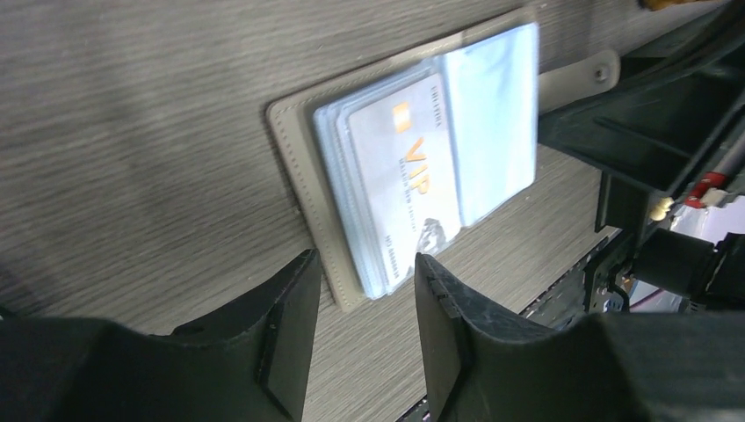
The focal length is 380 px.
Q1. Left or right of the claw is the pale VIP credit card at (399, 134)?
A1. Right.

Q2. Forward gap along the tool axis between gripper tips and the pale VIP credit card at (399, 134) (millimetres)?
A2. Approximately 46 millimetres.

